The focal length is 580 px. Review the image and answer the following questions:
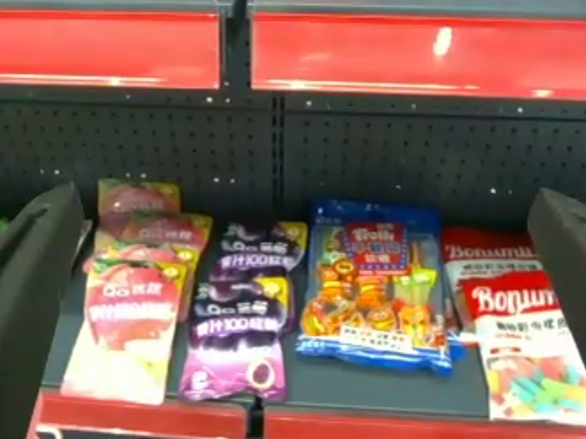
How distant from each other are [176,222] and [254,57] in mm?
470

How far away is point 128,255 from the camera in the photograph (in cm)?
68.0

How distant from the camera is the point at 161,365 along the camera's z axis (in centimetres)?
59.3

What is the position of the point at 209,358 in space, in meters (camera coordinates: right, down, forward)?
(-0.088, 0.147, 0.599)

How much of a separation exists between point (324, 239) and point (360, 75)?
0.41 metres

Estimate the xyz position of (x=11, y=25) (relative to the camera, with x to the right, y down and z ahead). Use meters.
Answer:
(-0.157, -0.108, 0.314)

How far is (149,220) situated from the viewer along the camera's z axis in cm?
75.2

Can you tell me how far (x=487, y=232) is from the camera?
0.76m

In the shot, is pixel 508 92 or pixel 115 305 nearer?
pixel 508 92

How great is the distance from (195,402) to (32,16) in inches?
15.74

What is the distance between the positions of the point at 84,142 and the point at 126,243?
140 millimetres

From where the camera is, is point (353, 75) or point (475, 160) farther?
point (475, 160)

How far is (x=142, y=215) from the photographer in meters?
0.76

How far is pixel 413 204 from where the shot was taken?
2.504 ft

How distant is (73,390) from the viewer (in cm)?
57.9

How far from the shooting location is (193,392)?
1.884 ft

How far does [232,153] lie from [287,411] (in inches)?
12.61

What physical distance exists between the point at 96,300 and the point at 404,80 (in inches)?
17.88

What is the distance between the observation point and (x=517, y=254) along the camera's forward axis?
71.6 centimetres

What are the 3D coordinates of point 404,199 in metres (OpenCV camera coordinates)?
(0.145, -0.026, 0.761)

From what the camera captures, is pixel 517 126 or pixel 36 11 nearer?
pixel 36 11
